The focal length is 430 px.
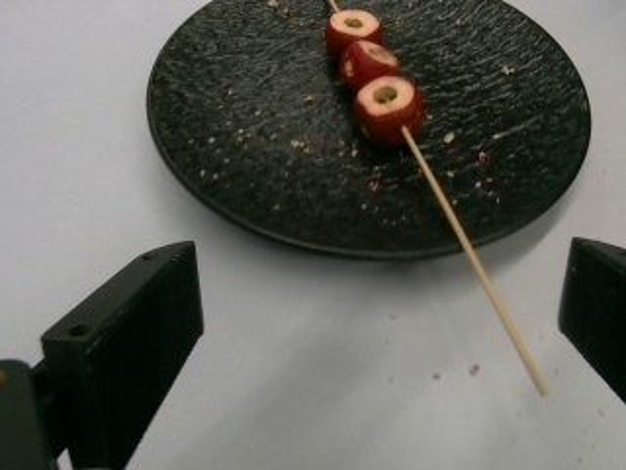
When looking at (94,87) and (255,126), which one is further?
(94,87)

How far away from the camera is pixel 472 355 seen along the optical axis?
0.153 m

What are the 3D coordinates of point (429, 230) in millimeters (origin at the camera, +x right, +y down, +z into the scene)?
(45, -2, 160)

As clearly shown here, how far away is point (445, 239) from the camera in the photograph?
15.5 centimetres

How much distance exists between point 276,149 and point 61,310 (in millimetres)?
107

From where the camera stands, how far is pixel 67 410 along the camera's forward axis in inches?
2.47

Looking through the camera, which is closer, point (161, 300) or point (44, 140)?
point (161, 300)

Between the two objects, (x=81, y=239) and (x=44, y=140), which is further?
(x=44, y=140)

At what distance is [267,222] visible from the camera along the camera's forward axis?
159 mm

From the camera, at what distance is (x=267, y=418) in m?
0.143

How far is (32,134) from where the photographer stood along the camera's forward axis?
0.713 feet

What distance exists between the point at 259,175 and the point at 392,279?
0.070m

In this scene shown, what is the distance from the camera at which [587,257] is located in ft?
0.272

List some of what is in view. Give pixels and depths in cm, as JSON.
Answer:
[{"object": "black round plate", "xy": [245, 138], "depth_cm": 19.5}, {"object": "thin wooden skewer", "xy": [470, 257], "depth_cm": 14.7}]

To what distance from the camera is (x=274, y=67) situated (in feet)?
0.740

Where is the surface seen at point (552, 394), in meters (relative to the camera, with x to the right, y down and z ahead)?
(0.085, 0.057, 0.145)

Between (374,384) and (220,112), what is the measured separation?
0.139 meters

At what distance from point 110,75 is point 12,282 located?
12.8cm
